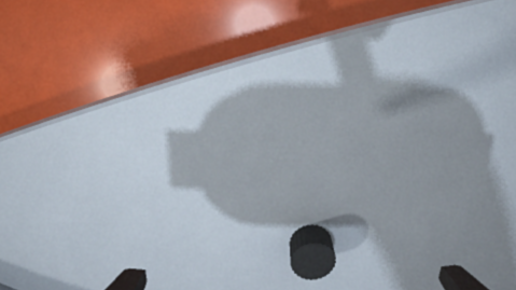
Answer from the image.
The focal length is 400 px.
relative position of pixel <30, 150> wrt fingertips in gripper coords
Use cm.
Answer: Left 12.5 centimetres, then up 1.0 centimetres, then forward 8.1 centimetres.
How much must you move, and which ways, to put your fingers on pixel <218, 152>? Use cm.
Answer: Left 2.9 centimetres, then up 1.2 centimetres, then forward 7.8 centimetres.
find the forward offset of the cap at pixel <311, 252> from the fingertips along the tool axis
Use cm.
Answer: ~6.2 centimetres.
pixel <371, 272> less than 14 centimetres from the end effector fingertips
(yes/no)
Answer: Yes.
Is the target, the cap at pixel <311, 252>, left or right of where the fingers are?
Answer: Right.
